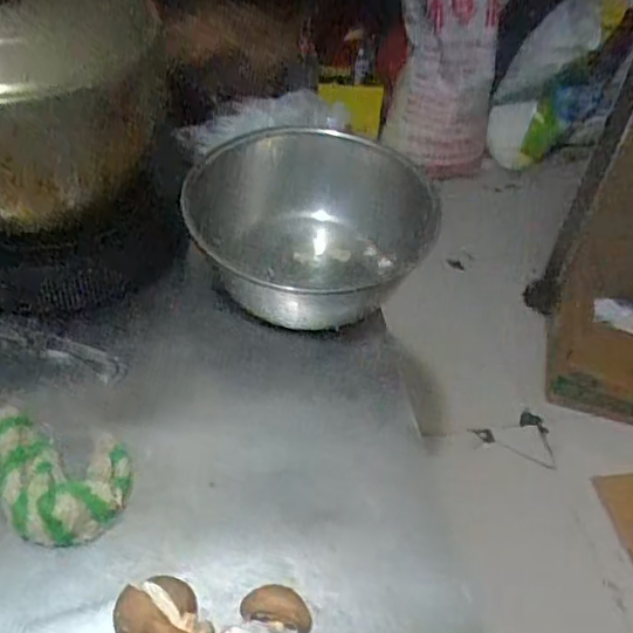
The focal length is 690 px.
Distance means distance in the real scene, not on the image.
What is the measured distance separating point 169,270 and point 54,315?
13.8 cm

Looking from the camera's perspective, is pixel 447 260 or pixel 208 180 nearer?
pixel 208 180

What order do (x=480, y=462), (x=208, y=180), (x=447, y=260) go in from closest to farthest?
1. (x=208, y=180)
2. (x=480, y=462)
3. (x=447, y=260)

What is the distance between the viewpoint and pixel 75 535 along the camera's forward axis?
609 mm

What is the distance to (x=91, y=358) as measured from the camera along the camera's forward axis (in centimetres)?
77.6

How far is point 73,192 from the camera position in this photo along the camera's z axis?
2.299 feet

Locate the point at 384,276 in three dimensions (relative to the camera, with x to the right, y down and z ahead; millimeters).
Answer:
(90, -53, 909)

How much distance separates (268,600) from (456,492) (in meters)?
1.16

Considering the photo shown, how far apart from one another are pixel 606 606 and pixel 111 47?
4.761 feet

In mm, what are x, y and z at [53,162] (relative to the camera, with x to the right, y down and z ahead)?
(-257, -151, 670)

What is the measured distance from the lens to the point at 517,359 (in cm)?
188.3

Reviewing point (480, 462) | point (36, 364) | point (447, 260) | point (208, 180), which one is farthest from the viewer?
point (447, 260)

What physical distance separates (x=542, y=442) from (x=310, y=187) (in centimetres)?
109.9

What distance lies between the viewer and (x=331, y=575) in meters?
0.63

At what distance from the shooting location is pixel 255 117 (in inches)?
41.30

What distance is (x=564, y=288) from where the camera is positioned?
1.88 metres

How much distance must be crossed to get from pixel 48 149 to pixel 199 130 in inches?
15.14

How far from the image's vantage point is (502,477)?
1696mm

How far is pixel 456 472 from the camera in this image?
169.5 cm

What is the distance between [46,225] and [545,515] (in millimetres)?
1364

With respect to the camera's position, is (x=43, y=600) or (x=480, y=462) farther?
(x=480, y=462)

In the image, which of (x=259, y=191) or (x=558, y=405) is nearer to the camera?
(x=259, y=191)

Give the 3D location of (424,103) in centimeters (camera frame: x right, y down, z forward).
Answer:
(33.2, -65.6, 212.5)
